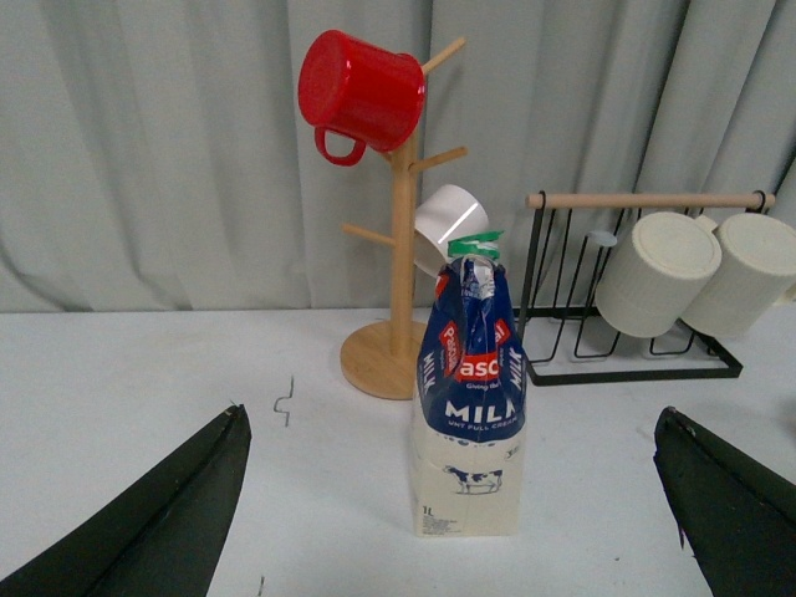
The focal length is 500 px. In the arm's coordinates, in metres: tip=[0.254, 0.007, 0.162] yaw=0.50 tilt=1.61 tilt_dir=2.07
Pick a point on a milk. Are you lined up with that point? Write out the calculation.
Milk: at (472, 399)
Going straight down, the gripper lands: below the image
Gap right in the image ≈ 0.035 m
Gap up in the image ≈ 0.133 m
Image right, in the arm's axes = (cos(yaw), sin(yaw)) = (cos(0.50), sin(0.50)) = (0.878, 0.479)
Image up, in the arm's axes = (-sin(yaw), cos(yaw)) = (-0.479, 0.878)
Move = gap right * image right + gap up * image up = 0.035 * (0.878, 0.479) + 0.133 * (-0.479, 0.878) = (-0.033, 0.134) m
Goal = tip + move = (0.254, 0.007) + (-0.033, 0.134) = (0.221, 0.141) m
Length of the move = sqrt((-0.033)^2 + 0.134^2) = 0.138 m
Lined up (within 0.02 m)? 0.138 >= 0.02, so no
